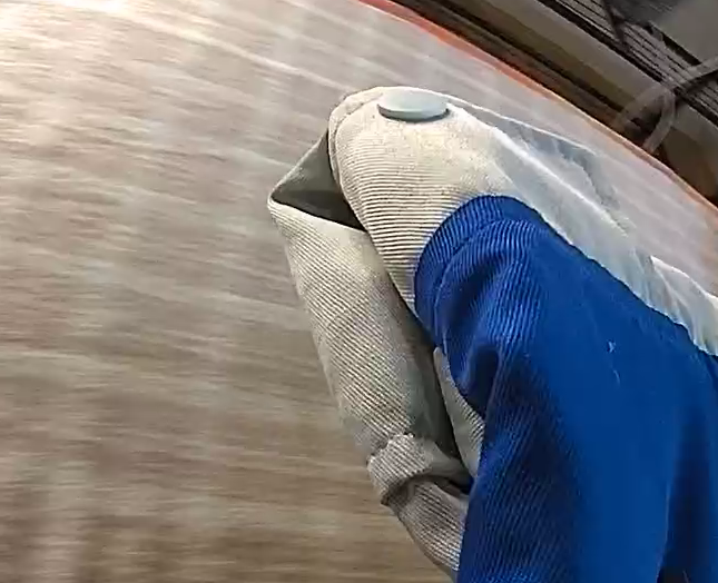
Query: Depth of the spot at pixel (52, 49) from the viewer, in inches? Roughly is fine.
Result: 12 inches
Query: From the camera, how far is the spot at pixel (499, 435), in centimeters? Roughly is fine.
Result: 9 centimeters
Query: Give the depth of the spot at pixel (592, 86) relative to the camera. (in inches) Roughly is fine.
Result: 55 inches
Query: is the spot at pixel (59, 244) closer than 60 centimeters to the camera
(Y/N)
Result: Y
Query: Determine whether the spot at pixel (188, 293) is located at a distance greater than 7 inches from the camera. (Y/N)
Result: Y
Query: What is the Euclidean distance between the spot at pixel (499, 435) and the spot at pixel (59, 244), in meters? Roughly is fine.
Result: 0.22 meters
